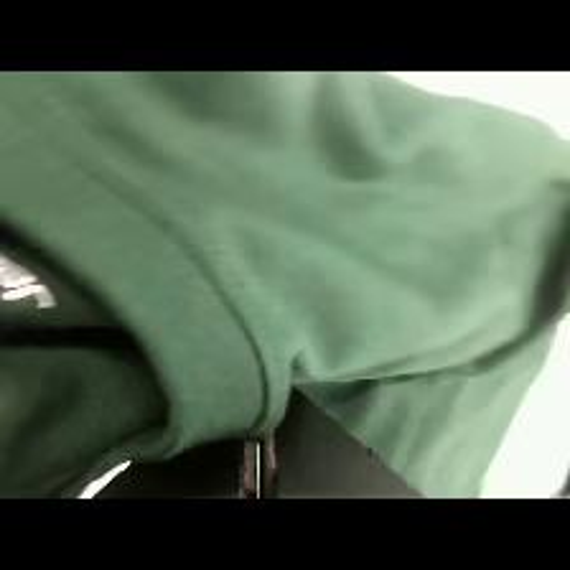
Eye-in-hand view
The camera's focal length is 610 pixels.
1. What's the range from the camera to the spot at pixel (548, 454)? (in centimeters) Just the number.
56.4
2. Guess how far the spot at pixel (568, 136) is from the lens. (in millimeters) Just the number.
372
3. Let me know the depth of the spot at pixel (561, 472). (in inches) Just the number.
24.2
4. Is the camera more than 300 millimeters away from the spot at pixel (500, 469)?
yes
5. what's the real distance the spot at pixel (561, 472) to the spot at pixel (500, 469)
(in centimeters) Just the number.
18.8
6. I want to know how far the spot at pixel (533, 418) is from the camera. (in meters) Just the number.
0.501
